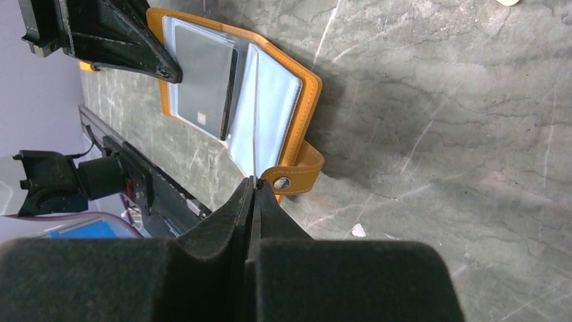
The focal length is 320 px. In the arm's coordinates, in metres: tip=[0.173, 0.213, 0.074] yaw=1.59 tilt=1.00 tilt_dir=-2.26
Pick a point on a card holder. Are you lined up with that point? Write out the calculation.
Card holder: at (291, 150)
Going straight down, the gripper lands at: (295, 172)
Gap right in the picture: about -0.021 m
Gap up in the picture: about 0.003 m
Picture right, in the arm's axes = (cos(yaw), sin(yaw)) = (cos(1.59), sin(1.59)) = (-0.019, 1.000)
Picture up, in the arm's axes = (-sin(yaw), cos(yaw)) = (-1.000, -0.019)
Move = gap right * picture right + gap up * picture up = -0.021 * (-0.019, 1.000) + 0.003 * (-1.000, -0.019) = (-0.003, -0.021) m
New position = tip + move = (0.173, 0.213) + (-0.003, -0.021) = (0.170, 0.192) m
Length of the move = sqrt((-0.003)^2 + (-0.021)^2) = 0.021 m
Lined up (within 0.02 m)? 0.021 >= 0.02, so no
